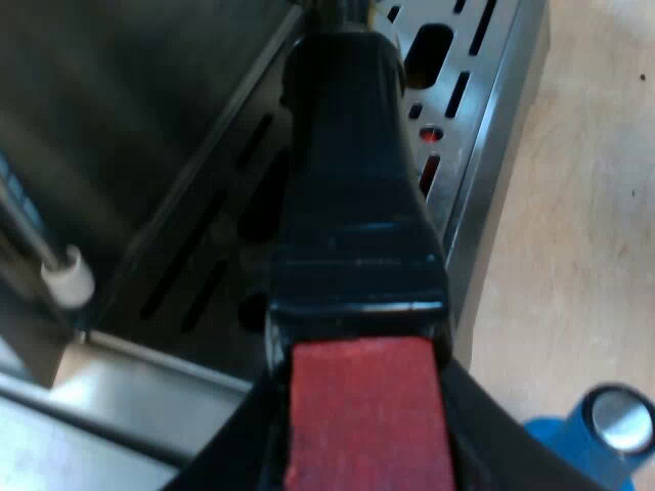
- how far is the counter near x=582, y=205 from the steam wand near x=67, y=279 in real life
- The distance from the steam wand near x=67, y=279 to the counter near x=582, y=205 is 10.2 inches.
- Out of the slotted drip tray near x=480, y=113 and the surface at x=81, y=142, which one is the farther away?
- In this photo, of the slotted drip tray near x=480, y=113 and the surface at x=81, y=142, the more distant one is the slotted drip tray near x=480, y=113.
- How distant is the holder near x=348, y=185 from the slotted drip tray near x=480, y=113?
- The 3D distance between the slotted drip tray near x=480, y=113 and the holder near x=348, y=185 comes to 8.2 inches.
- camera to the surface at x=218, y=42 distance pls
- From where the picture was taken, the surface at x=218, y=42 is about 10.6 inches away.
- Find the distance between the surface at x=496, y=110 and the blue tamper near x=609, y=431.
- The vector from the surface at x=496, y=110 to the blue tamper near x=609, y=431 has a length of 6.3 inches.
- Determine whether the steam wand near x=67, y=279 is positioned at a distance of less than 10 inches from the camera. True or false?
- True
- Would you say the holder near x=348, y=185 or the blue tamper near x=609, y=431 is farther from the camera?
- As for the holder near x=348, y=185 and the blue tamper near x=609, y=431, the farther away is the blue tamper.
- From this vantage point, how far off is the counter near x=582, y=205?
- Looking through the camera, the counter near x=582, y=205 is about 13.1 inches away.
